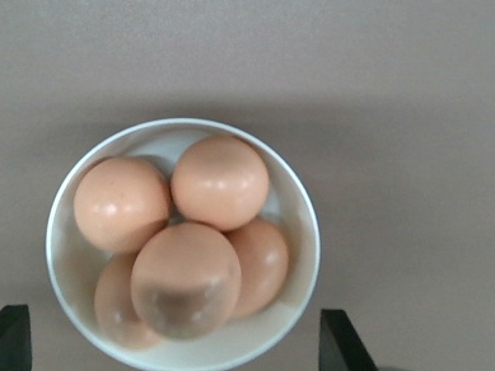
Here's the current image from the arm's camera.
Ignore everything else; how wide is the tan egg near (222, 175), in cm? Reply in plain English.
The span of the tan egg near (222, 175) from edge to edge is 4.2 centimeters.

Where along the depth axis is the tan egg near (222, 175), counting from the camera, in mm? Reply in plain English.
From the viewpoint of this photo, the tan egg near (222, 175) is 205 millimeters away.

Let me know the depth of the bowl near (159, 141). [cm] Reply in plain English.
The bowl near (159, 141) is at a depth of 23.4 centimeters.

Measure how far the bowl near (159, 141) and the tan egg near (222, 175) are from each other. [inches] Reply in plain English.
The direct distance between the bowl near (159, 141) and the tan egg near (222, 175) works out to 1.7 inches.

